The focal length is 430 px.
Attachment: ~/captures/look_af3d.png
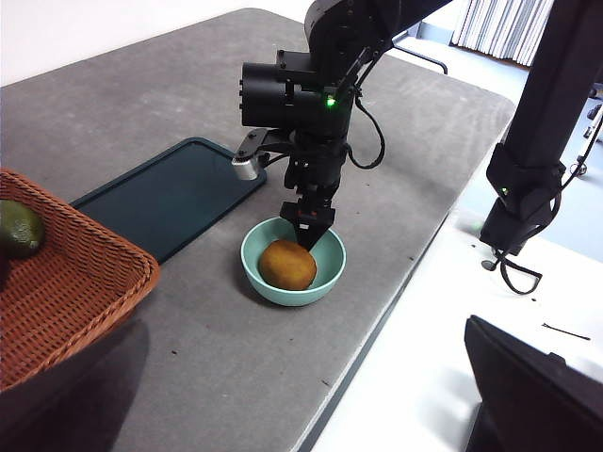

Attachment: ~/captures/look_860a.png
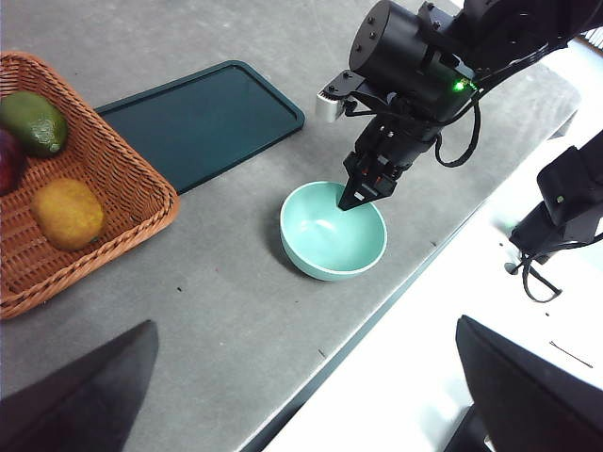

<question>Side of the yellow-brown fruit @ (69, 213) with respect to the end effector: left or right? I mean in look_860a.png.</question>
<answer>left</answer>
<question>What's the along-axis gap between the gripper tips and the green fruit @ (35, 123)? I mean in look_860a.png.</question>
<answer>0.341 m</answer>
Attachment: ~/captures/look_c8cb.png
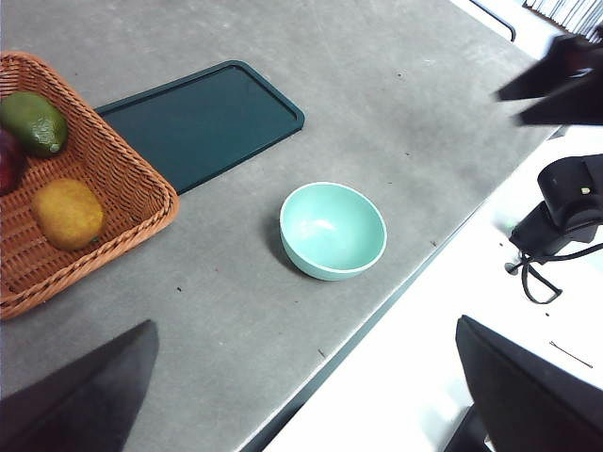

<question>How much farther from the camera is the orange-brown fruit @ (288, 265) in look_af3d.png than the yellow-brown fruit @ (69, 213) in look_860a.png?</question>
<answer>0.094 m</answer>
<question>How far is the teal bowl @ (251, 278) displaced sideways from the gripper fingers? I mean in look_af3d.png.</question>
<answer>0.065 m left</answer>
